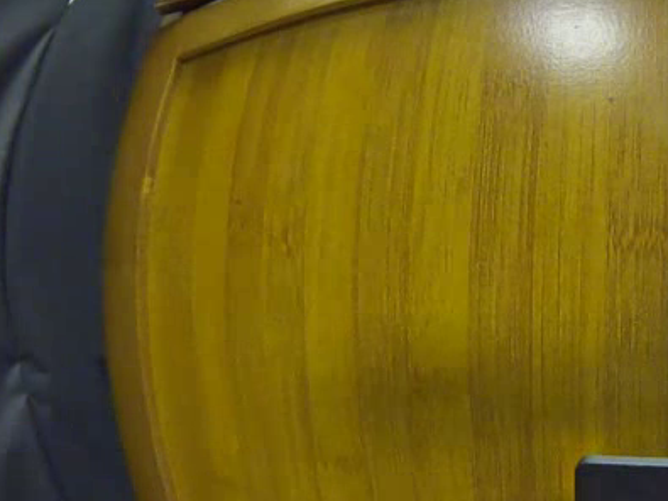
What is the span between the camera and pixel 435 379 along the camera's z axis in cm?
19.2

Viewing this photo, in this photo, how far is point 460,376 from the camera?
187 mm

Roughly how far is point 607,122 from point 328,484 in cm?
19.6

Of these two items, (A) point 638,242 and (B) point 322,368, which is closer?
(A) point 638,242

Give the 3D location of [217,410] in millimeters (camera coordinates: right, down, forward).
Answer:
(-60, 77, 243)

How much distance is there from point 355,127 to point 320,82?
0.099 ft

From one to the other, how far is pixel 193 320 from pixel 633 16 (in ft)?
0.75

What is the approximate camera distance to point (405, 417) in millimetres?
198

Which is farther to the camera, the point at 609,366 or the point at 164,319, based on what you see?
the point at 164,319

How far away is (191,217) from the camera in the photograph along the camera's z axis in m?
0.25

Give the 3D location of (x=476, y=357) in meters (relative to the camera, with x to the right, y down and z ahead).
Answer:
(0.050, 0.043, 0.184)

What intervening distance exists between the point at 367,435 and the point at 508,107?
151mm

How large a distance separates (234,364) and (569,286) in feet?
0.49

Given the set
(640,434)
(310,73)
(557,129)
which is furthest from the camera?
(310,73)

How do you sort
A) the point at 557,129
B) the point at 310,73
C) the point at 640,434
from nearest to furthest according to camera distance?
the point at 640,434
the point at 557,129
the point at 310,73

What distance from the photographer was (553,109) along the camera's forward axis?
18.0 cm

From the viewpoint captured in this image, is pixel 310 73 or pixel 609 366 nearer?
pixel 609 366

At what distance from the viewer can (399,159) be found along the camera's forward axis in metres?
0.20

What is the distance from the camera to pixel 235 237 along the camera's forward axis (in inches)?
9.27

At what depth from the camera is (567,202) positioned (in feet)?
0.57

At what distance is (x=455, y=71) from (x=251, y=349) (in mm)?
149

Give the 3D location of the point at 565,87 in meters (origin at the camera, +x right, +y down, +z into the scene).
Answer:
(0.077, -0.070, 0.178)

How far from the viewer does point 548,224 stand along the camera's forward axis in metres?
0.18
